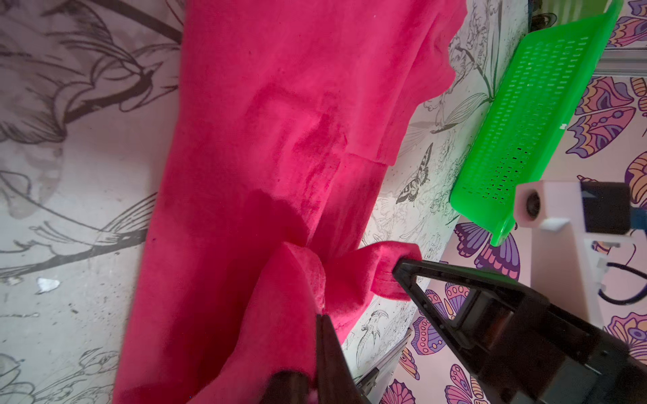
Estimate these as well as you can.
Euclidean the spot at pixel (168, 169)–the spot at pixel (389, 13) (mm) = 149
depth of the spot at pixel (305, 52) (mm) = 113
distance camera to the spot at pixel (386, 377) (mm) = 660
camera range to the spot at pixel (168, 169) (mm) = 99
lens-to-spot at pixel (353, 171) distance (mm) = 189
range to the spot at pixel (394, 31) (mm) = 147
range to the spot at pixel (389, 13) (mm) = 138
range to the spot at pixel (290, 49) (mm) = 108
